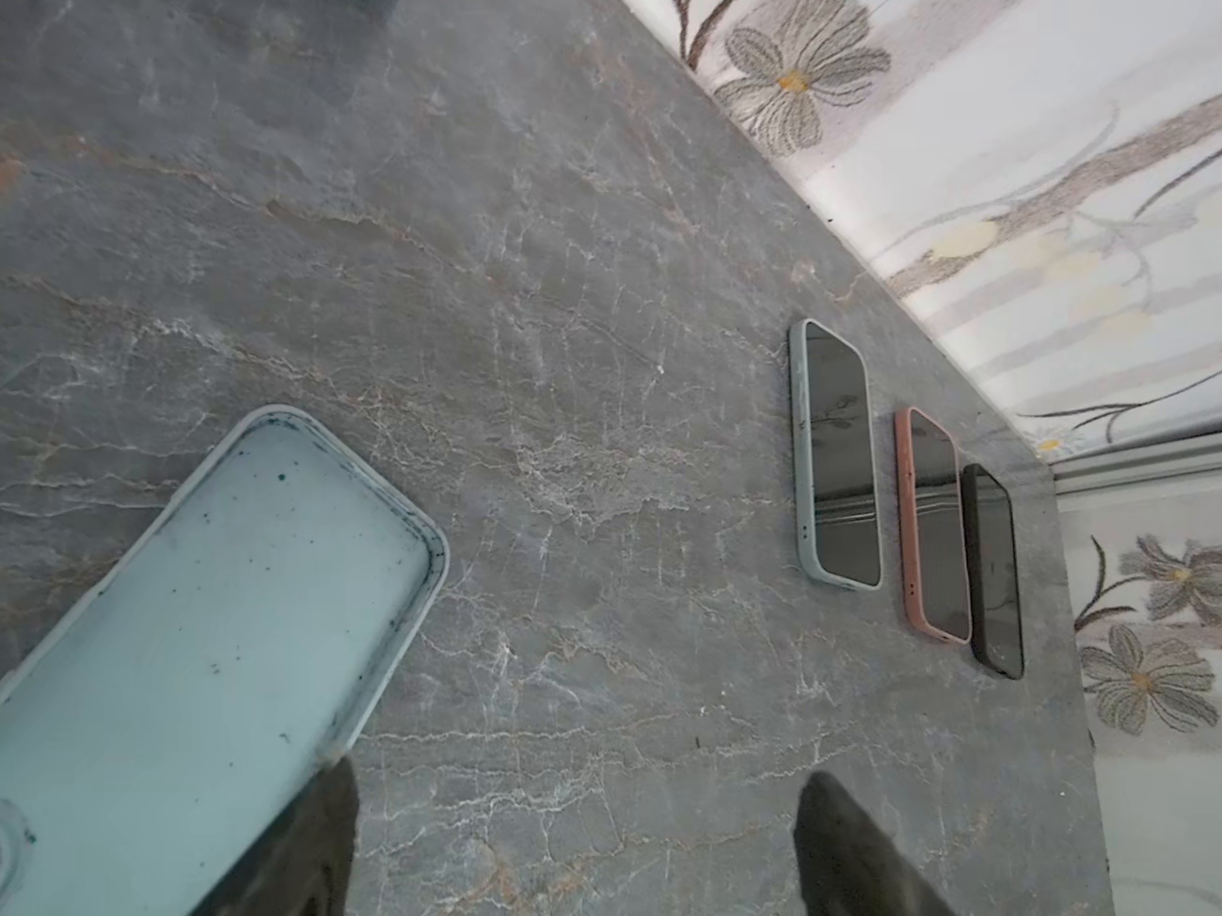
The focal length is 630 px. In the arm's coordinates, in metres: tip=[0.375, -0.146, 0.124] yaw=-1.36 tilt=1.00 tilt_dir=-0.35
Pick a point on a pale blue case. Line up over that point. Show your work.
Pale blue case: pixel (199, 663)
Where the gripper would land: (312, 742)
Gap right in the picture ~ -0.032 m
Gap up in the picture ~ 0.019 m
Picture right, in the arm's axes = (cos(yaw), sin(yaw)) = (cos(-1.36), sin(-1.36)) = (0.209, -0.978)
Picture up, in the arm's axes = (-sin(yaw), cos(yaw)) = (0.978, 0.209)
Move = gap right * picture right + gap up * picture up = -0.032 * (0.209, -0.978) + 0.019 * (0.978, 0.209) = (0.012, 0.035) m
Goal = tip + move = (0.375, -0.146) + (0.012, 0.035) = (0.387, -0.111) m
Distance to move = sqrt(0.012**2 + 0.035**2) = 0.037 m
Lined up before moving (within 0.02 m)? 0.037 >= 0.02, so no
